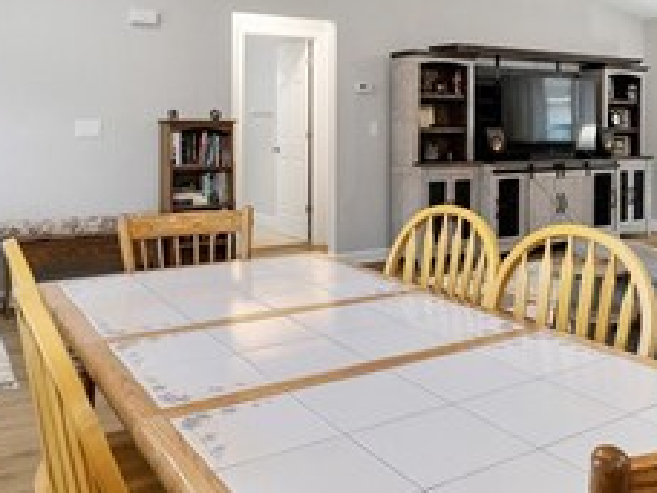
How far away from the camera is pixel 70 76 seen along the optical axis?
5166mm

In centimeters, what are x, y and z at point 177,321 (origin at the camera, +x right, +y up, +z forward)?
(-35, -16, 192)

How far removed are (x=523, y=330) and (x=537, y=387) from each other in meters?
0.37

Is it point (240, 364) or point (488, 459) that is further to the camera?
point (240, 364)

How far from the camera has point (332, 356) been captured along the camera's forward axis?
5.34 ft

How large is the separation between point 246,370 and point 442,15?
18.4 ft

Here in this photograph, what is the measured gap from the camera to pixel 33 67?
5059 mm

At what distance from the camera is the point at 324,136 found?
6.19 meters

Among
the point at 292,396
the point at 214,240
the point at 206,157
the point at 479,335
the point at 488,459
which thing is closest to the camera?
the point at 488,459

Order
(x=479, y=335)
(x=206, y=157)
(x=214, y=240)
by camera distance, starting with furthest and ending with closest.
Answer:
(x=206, y=157), (x=214, y=240), (x=479, y=335)

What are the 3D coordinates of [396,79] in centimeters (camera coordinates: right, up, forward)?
(61, 147, 631)

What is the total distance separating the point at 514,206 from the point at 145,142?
10.5 ft

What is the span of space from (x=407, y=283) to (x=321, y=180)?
408 cm

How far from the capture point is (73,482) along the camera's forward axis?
1146 mm

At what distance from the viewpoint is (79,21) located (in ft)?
16.8

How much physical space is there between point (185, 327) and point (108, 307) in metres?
0.32

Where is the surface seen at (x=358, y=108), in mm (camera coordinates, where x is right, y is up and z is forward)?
(285, 1197, 6263)

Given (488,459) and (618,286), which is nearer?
(488,459)

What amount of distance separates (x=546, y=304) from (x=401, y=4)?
4.90 metres

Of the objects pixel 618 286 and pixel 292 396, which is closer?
pixel 292 396

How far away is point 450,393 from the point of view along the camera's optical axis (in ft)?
4.57

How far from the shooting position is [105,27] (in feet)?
17.0

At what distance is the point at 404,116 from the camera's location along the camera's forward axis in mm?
6210
